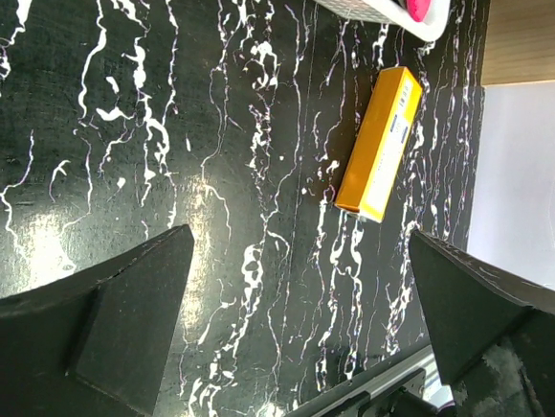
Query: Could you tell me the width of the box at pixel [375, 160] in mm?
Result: 57
